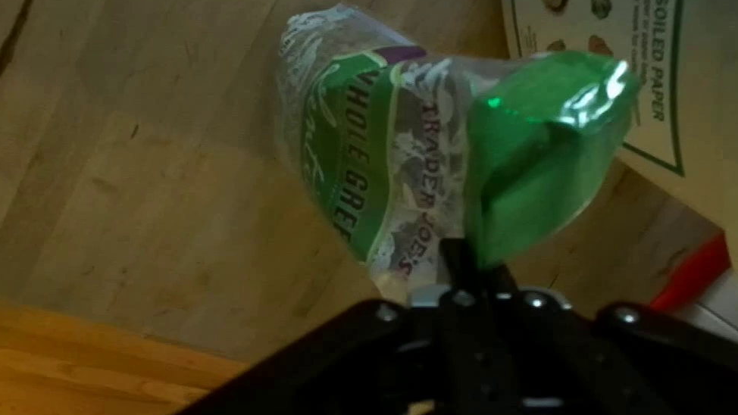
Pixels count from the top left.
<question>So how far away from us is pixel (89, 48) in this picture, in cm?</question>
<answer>27.2 cm</answer>
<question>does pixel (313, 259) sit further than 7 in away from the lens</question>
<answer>yes</answer>
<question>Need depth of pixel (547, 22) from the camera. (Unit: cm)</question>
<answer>28.8 cm</answer>
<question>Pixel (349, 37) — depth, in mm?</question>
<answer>238 mm</answer>
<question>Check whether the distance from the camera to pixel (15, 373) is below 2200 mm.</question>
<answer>yes</answer>
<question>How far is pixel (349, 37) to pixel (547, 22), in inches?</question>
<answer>4.5 in</answer>
